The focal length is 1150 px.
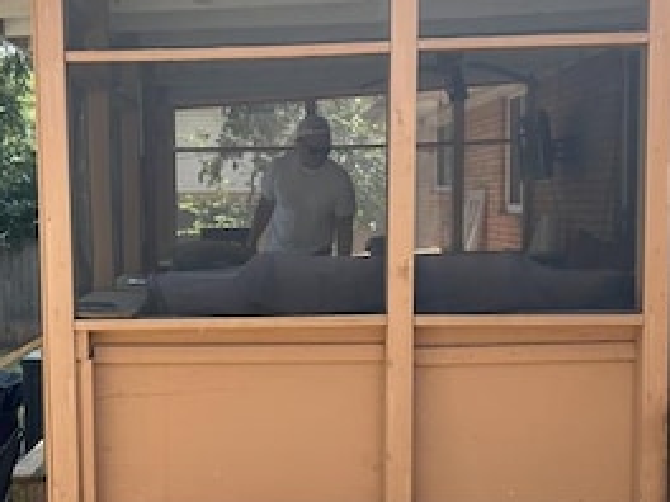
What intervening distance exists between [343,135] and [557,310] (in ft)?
4.73

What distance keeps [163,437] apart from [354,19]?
2.75m

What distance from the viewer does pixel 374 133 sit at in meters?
4.45

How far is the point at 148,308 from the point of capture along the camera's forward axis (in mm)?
4080

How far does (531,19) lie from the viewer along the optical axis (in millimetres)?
5547

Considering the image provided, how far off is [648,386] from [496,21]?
2.26 meters

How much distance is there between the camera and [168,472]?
13.0 ft

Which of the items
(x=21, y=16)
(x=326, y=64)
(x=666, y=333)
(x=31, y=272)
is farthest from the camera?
(x=31, y=272)

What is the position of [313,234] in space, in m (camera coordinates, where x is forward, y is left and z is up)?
(4.97, 0.10, 0.07)

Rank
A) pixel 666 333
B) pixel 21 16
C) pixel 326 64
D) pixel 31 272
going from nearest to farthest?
pixel 666 333 → pixel 326 64 → pixel 21 16 → pixel 31 272

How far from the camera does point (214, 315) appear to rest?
4.03m

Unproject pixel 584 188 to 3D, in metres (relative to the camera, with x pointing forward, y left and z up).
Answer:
(5.62, -1.19, 0.29)

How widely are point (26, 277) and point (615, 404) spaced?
12478mm

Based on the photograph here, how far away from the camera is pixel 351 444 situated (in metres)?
3.99

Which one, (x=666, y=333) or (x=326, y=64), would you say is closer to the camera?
(x=666, y=333)

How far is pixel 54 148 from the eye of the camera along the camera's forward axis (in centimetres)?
390

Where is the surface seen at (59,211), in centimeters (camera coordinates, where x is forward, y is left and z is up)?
(389, 94, 13)

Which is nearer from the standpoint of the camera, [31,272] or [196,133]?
[196,133]

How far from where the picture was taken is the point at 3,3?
213 inches

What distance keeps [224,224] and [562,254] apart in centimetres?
210

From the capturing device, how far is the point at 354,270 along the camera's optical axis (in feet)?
13.4

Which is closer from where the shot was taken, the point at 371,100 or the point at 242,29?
the point at 371,100

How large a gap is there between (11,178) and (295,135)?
11354 mm
